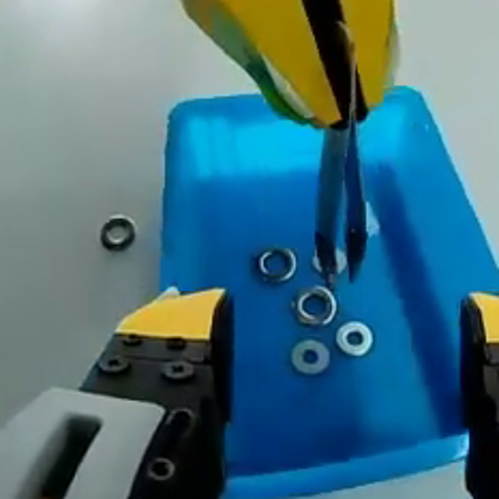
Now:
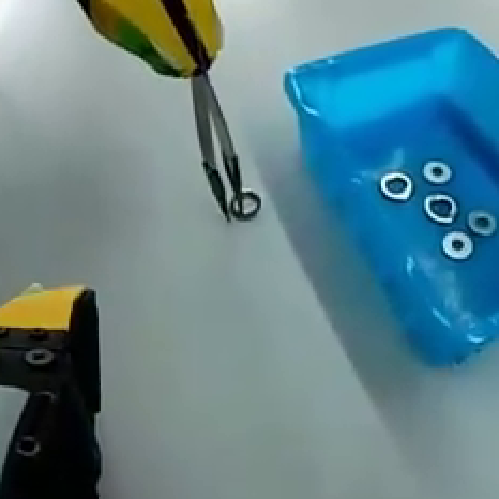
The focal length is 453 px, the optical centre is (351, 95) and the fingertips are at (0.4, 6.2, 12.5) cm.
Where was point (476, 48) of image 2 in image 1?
[424, 120]
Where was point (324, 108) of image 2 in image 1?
[224, 151]
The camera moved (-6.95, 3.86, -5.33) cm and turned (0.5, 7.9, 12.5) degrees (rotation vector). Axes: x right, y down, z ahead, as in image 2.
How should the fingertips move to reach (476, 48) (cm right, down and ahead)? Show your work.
Match in image 1: (424, 120)
Lens distortion: small
Without the rotation = (424, 120) rotated by (-0.5, -7.9, -12.5) degrees = (365, 114)
Parallax in x = 365 - 476 = -111 px
Pixels from centre = 365 - 351 = 14 px
Depth = (focal length · move right - pixels from centre · move ahead) / parallax = (453 · (-6.95) - 14 · (-5.33)) / (-111) = (-3148.35 - (-74.62)) / (-111) = -3073.73 / (-111) = 27.7 cm
Right of the camera ≈ 7.9 cm
Down from the camera ≈ -3.0 cm
From the fingertips = (right, down, depth) - fingertips = (7.9, -3.0, 27.7) - (0.4, 6.2, 12.5) = (7.5, -9.2, 15.2) cm
Between the fingers? no
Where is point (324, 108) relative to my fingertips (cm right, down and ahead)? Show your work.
Match in image 1: (224, 151)
Lens distortion: small
Without the rotation = (224, 151) rotated by (-0.5, -7.9, -12.5) degrees = (170, 192)
Parallax in x = 170 - 324 = -154 px
Pixels from centre = 170 - 351 = -181 px
Depth = (focal length · move right - pixels from centre · move ahead) / parallax = (453 · (-6.95) - (-181) · (-5.33)) / (-154) = (-3148.35 - 964.73) / (-154) = -4113.08 / (-154) = 26.7 cm
Right of the camera = (x - centre x) · depth / focal length = (324 - 351) · 26.7 / 453 = -1.6 cm
Down from the camera = (y - centre y) · depth / focal length = (108 - 95) · 26.7 / 453 = 0.8 cm
From the fingertips = (right, down, depth) - fingertips = (-1.6, 0.8, 26.7) - (0.4, 6.2, 12.5) = (-2.0, -5.4, 14.2) cm
Between the fingers? no
